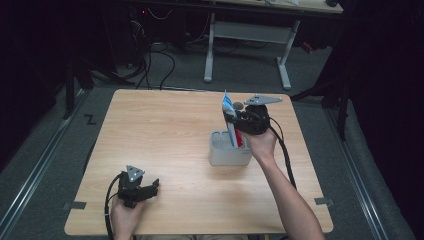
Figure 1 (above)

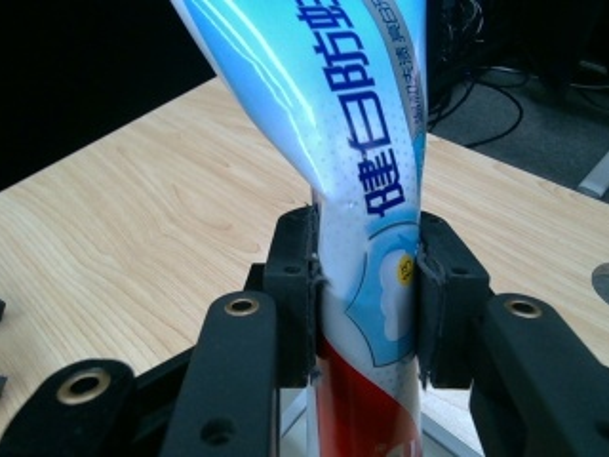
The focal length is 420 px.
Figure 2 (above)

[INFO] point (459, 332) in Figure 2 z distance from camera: 8 centimetres
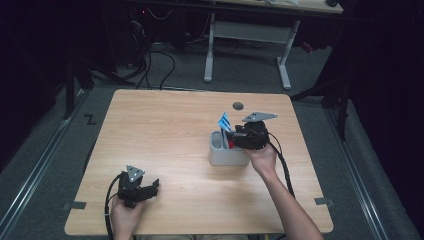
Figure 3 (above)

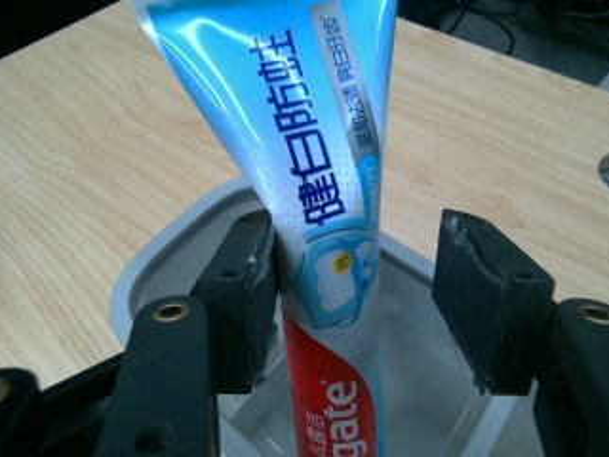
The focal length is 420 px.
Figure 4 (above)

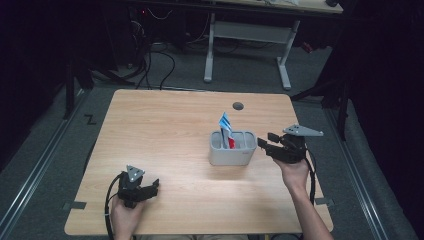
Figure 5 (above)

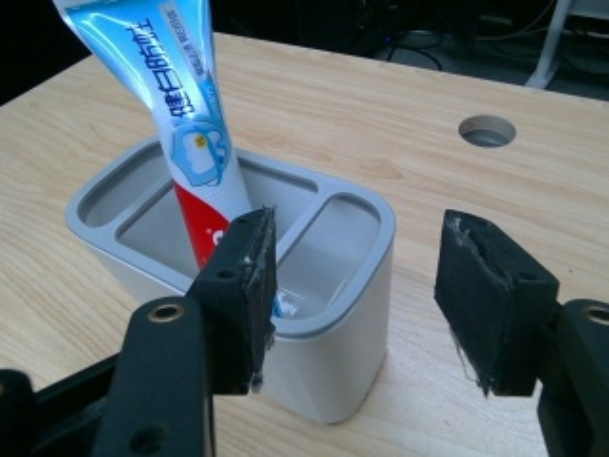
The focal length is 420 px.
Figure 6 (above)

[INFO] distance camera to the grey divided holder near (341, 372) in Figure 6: 17 centimetres
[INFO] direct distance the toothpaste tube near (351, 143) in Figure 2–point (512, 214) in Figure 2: 34 centimetres
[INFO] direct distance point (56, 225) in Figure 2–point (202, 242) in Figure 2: 16 centimetres
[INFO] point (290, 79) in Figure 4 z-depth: 8 centimetres
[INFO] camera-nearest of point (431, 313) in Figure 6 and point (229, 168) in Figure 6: point (229, 168) in Figure 6
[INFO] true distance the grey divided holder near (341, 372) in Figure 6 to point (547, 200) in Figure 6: 23 centimetres
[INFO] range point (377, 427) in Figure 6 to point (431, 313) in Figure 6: 8 centimetres
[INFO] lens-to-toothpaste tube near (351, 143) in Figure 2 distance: 8 centimetres
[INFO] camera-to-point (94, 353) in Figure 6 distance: 28 centimetres
